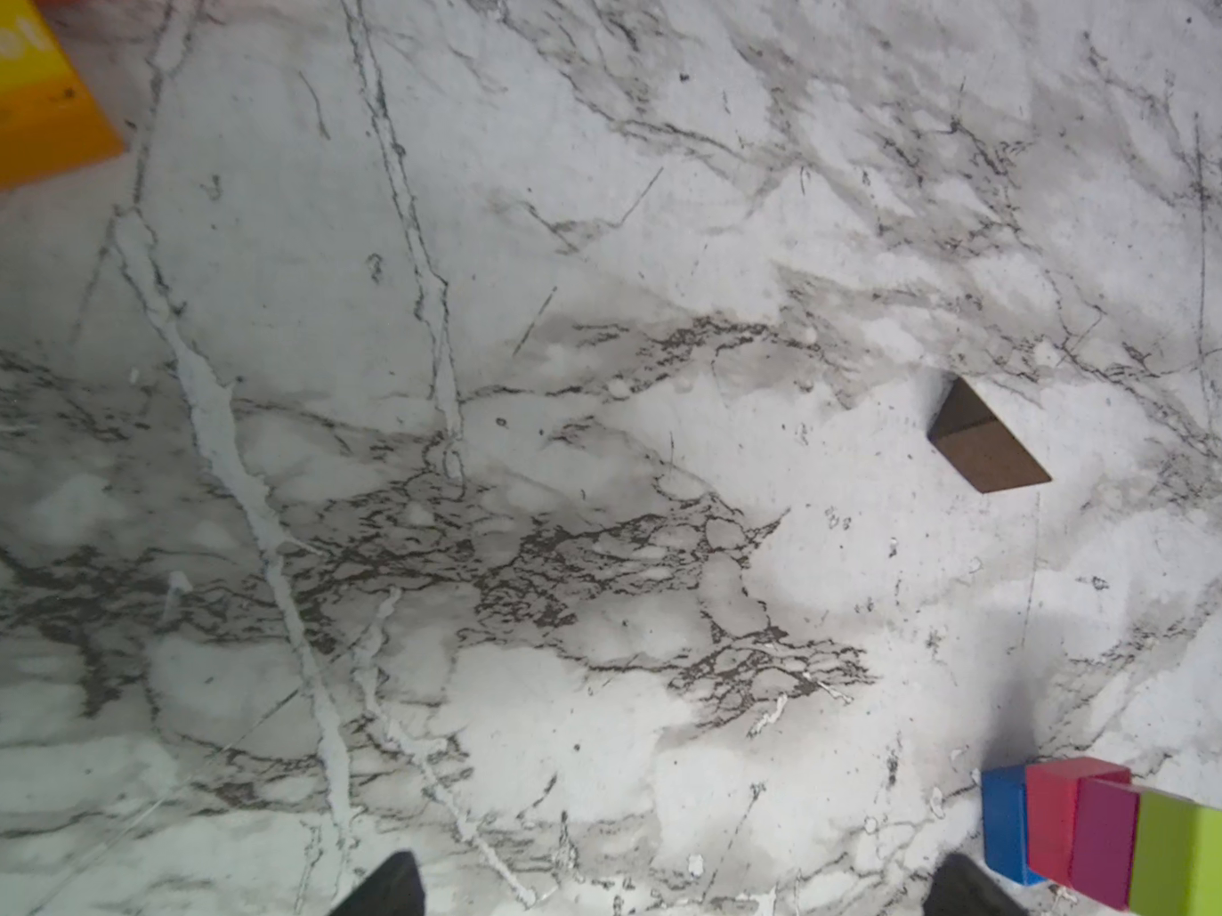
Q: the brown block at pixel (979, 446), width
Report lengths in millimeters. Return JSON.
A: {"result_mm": 21}
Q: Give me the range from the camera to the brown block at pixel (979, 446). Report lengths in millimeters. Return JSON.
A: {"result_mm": 191}
